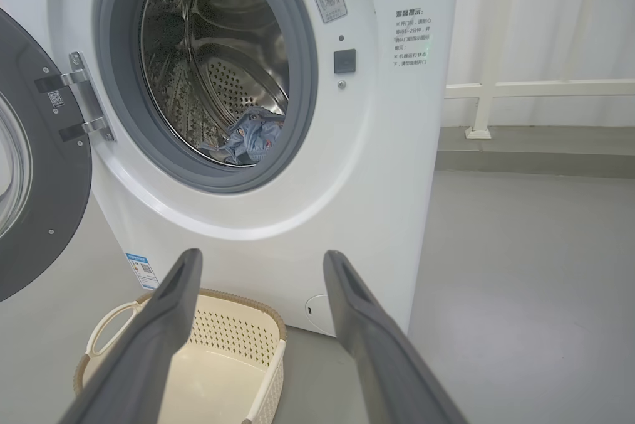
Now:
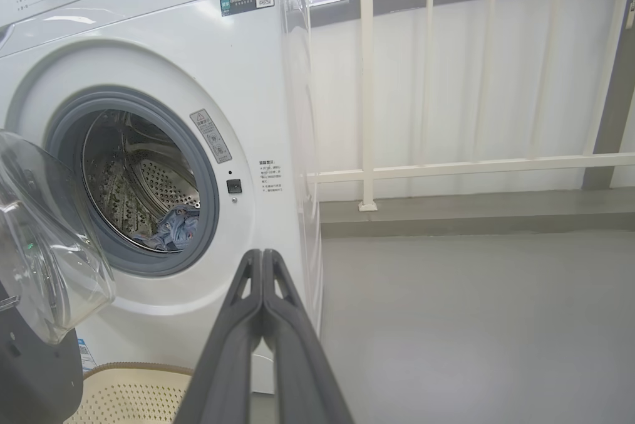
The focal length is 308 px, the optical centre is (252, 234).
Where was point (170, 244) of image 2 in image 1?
[242, 156]
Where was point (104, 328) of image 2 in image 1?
[167, 248]
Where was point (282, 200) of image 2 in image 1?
[423, 79]
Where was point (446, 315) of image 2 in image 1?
[581, 276]
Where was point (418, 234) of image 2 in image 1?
[543, 172]
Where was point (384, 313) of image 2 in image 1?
[494, 265]
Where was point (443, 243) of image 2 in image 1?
[577, 186]
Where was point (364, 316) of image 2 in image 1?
[468, 265]
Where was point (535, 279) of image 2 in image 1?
out of view
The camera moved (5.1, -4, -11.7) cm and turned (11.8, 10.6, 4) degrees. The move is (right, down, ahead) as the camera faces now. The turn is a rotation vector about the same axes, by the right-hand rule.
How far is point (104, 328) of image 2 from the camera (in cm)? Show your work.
Same point in image 1: (167, 248)
Lens distortion: small
Corrected for the turn = (167, 248) rotated by (-11.8, -10.6, -4) degrees = (101, 326)
Shift in x = 101 − 104 = -3 px, too small to triangulate
Estimated depth ≈ 67.3 cm
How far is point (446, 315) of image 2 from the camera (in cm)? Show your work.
Same point in image 1: (581, 276)
Lens distortion: too large to triangulate
Estimated depth ≈ 80.3 cm
